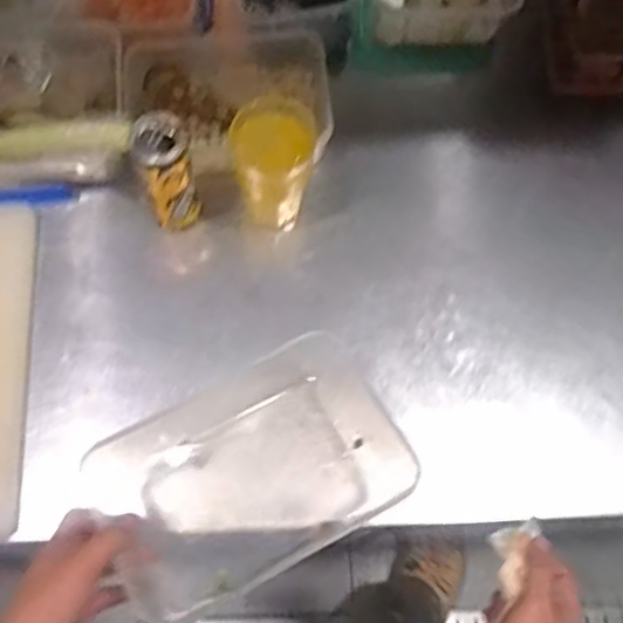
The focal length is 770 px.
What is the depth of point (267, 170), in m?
0.74
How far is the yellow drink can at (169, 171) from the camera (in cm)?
77.6
